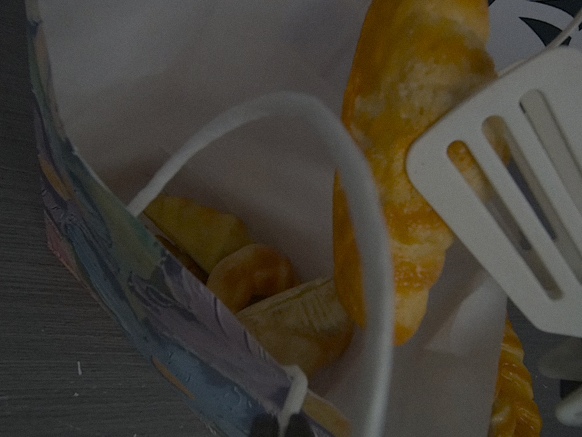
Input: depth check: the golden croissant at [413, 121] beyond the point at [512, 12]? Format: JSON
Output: {"value": false}
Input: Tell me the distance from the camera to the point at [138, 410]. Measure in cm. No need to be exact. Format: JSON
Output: {"value_cm": 32}
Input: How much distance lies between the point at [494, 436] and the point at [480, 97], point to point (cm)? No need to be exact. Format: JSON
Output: {"value_cm": 44}
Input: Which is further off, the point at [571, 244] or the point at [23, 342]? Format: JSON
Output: {"value": "point at [23, 342]"}
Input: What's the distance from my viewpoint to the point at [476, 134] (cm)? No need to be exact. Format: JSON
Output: {"value_cm": 12}
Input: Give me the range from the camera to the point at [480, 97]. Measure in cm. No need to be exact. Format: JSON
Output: {"value_cm": 11}
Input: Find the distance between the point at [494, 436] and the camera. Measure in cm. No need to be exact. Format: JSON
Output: {"value_cm": 44}
